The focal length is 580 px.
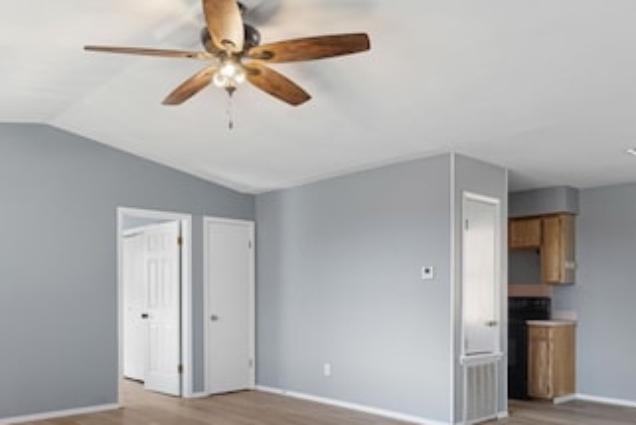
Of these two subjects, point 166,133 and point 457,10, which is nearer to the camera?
point 457,10

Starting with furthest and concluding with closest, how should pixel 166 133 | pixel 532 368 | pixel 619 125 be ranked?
pixel 532 368
pixel 166 133
pixel 619 125

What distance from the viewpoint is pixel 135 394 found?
6691mm

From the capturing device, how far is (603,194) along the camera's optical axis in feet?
22.6

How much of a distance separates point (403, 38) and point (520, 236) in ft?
13.9

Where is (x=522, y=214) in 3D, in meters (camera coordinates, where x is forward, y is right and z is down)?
(7.17, 2.42, 0.06)

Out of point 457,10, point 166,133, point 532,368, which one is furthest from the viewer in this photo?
point 532,368

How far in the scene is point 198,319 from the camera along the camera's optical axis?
22.1 ft

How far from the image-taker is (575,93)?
4.11 meters

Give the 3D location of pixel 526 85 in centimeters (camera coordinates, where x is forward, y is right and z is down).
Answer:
(406, 135, -80)

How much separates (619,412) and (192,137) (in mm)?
5120

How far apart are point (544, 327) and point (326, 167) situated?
305cm

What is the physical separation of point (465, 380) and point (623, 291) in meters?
2.53

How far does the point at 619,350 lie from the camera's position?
21.4 ft

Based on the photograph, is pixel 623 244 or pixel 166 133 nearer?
pixel 166 133

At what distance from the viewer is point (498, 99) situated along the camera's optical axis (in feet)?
14.1

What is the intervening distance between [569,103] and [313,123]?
1936 millimetres

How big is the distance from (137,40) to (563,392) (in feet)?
18.8

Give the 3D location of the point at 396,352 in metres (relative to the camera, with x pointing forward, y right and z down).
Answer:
(5.62, 0.76, 1.38)

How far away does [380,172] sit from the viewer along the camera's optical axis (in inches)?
238

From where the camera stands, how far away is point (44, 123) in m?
5.69

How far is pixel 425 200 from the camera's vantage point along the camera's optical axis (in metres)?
5.58

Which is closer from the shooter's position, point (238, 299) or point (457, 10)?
point (457, 10)
